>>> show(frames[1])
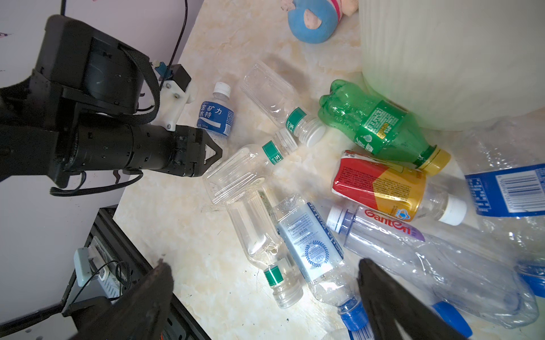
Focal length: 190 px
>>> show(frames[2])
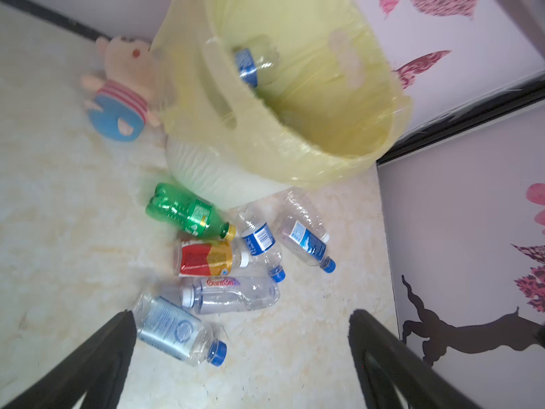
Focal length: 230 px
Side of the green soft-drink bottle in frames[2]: left.
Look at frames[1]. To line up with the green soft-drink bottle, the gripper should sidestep right.
